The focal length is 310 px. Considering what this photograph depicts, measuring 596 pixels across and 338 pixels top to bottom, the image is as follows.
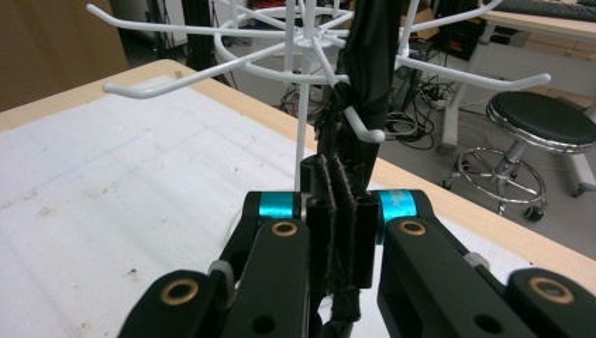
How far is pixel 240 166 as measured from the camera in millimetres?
376

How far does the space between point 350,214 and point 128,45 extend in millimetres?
2519

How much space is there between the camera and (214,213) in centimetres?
32.1

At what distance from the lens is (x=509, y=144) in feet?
5.34

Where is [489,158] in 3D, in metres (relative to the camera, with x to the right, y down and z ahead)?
(0.891, -0.049, 1.420)

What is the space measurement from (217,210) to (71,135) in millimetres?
241

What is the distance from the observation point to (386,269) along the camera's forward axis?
73 millimetres

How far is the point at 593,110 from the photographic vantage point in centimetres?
144.3

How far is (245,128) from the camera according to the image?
434mm

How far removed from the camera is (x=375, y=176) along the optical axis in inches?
15.38

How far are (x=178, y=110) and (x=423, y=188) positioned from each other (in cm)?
36.3

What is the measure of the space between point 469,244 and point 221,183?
275 mm

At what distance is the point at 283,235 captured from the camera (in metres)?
0.07

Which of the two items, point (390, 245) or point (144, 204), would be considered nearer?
point (390, 245)

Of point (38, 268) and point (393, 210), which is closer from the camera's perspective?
point (393, 210)

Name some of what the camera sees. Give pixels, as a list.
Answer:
- black strap (368,69)

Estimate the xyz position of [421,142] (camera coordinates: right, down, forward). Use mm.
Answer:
(649, -137, 1604)

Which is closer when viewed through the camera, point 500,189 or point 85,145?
point 85,145
